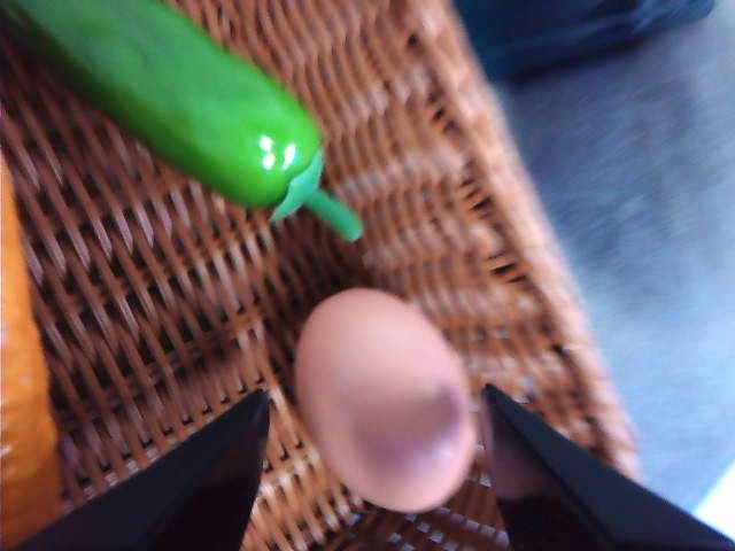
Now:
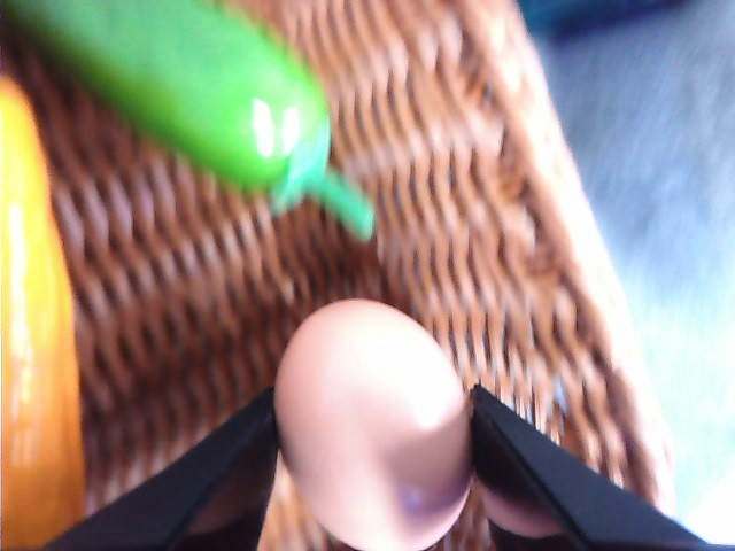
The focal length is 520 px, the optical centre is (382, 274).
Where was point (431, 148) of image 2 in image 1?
[407, 173]
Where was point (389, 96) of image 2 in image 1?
[371, 129]
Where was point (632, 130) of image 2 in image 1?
[591, 157]
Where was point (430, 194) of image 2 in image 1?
[408, 211]
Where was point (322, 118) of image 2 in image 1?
[316, 146]
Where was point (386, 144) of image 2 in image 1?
[369, 168]
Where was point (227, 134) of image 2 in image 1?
[236, 160]
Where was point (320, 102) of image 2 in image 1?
[314, 134]
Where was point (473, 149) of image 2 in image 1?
[444, 174]
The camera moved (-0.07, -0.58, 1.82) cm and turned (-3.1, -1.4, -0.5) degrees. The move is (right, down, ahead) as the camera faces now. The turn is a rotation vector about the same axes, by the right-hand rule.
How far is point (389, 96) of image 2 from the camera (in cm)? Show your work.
Same point in image 1: (371, 129)
Lens distortion: small
Without the rotation = (371, 129) rotated by (3.1, 1.4, 0.5) degrees = (385, 98)
Disparity in x = 385 - 389 = -4 px, too small to triangulate
Depth by eye ~ 11.8 cm
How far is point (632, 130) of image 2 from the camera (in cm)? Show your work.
Same point in image 1: (591, 157)
Lens distortion: small
Without the rotation = (591, 157) rotated by (3.1, 1.4, 0.5) degrees = (610, 128)
Disparity in x = 610 - 632 = -22 px
Pixels from centre = 610 - 382 = 228 px
Depth = (focal length * move right - pixels from centre * move ahead) / disparity = (520 * (-0.07) - 228 * 1.82) / (-22) = (-36.4 - 414.96) / (-22) = -451.36 / (-22) = 20.5 cm
